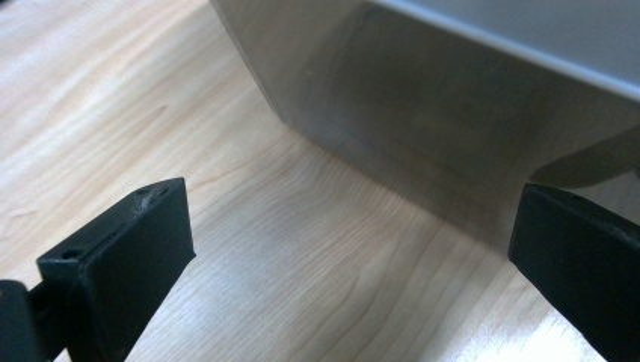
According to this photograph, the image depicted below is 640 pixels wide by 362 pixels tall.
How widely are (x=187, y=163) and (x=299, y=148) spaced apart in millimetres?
64

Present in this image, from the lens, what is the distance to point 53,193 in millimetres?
185

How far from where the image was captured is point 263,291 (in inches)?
5.96

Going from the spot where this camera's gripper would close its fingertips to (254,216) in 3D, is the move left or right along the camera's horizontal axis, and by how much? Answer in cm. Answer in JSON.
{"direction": "left", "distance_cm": 4.3}

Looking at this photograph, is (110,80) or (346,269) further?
(110,80)

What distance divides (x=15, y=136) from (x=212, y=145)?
13.2 cm

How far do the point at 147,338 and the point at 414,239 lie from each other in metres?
0.13

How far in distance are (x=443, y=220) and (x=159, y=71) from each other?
19.7 centimetres

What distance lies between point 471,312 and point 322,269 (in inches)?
2.64

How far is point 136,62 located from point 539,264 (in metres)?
0.25

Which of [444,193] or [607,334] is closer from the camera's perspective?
[607,334]

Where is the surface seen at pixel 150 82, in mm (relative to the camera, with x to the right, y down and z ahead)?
(-110, -64, 212)

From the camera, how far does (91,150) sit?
195mm

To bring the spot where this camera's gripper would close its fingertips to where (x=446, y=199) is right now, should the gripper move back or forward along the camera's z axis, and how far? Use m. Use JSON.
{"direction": "forward", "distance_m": 0.027}

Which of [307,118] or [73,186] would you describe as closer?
[307,118]

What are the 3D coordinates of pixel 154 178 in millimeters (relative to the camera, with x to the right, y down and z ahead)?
(-92, -1, 182)

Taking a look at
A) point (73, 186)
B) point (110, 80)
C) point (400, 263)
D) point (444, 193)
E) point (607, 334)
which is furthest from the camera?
point (110, 80)

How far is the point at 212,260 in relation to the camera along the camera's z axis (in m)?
0.16

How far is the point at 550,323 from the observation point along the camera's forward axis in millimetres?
134

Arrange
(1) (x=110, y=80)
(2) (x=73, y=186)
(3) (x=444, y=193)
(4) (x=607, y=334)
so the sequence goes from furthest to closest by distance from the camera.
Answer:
(1) (x=110, y=80), (2) (x=73, y=186), (3) (x=444, y=193), (4) (x=607, y=334)

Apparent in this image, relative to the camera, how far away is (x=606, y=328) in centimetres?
6.4

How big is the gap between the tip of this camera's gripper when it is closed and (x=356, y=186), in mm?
55

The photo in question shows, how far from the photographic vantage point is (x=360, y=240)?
15.6 cm

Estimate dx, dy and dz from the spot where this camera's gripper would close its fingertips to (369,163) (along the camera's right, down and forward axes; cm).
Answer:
(1.4, -1.6, 4.6)

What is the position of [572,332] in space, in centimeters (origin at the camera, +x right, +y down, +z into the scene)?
(10.3, 6.2, 13.3)

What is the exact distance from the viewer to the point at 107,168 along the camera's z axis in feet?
0.62

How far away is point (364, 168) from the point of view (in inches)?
6.59
